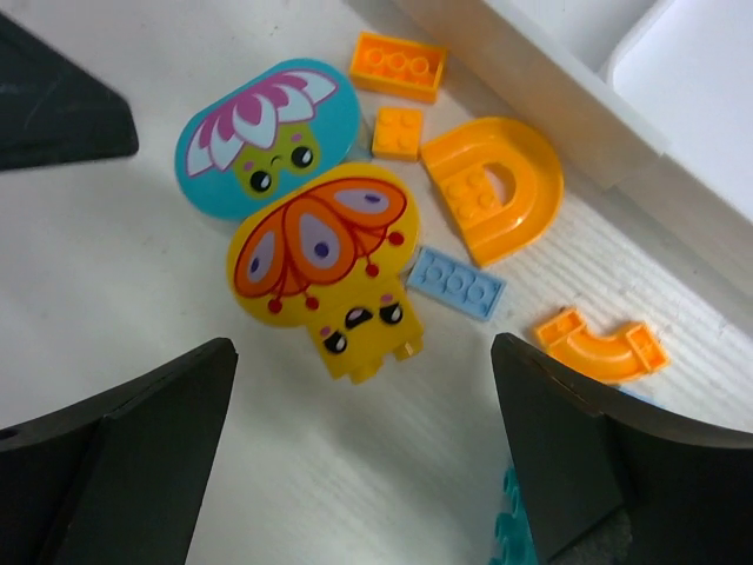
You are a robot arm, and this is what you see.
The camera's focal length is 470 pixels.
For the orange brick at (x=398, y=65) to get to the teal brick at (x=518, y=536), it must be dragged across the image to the right.
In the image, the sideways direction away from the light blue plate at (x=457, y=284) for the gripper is left.
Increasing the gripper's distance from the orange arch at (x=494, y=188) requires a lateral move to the left.
